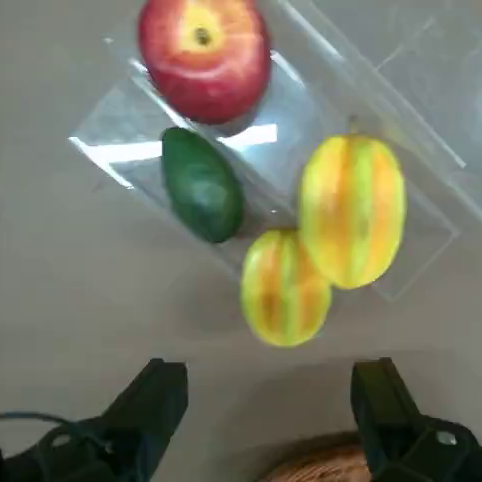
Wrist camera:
Work out how long the green fruit is. Round it. Say it as you would aloud. Answer: Ten centimetres.
please estimate depth for the red apple
Round it. Say it as you would aloud. Answer: Twenty-one centimetres.
Can you tell whether the green fruit is broader than 10 centimetres? Write 1 for yes and 0 for no. Answer: 0
What distance is there between the green fruit @ (202, 184) and the red apple @ (204, 58)? Round it. Say it as you would aloud. Answer: Ten centimetres.
Range to the green fruit? Round it. Say it as you would aloud. Answer: Twenty-nine centimetres.
